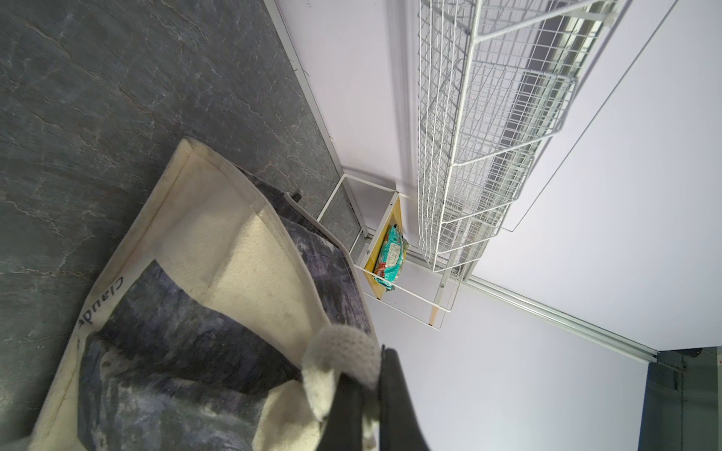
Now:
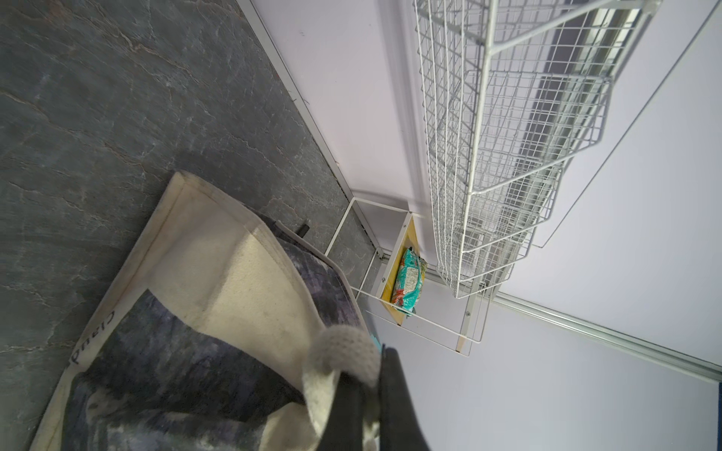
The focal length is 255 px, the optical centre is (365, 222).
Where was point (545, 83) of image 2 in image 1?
[524, 77]
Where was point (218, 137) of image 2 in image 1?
[222, 97]
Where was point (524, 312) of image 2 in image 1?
[492, 294]
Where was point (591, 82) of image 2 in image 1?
[561, 81]
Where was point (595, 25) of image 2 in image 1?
[567, 30]
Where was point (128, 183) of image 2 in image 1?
[138, 130]
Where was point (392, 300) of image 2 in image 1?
[374, 271]
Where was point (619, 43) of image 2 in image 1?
[585, 49]
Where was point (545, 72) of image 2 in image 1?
[525, 68]
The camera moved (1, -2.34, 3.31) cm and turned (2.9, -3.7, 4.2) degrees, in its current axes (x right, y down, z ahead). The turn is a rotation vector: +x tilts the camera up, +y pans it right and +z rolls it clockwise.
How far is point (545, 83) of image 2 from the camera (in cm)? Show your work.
Same point in image 1: (524, 77)
Lens distortion: small, but non-square pixels can throw off triangulation
Depth by eye: about 25.8 cm
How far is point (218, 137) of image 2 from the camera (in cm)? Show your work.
Same point in image 1: (222, 97)
Lens distortion: small, but non-square pixels can throw off triangulation
Depth by eye: about 32.2 cm
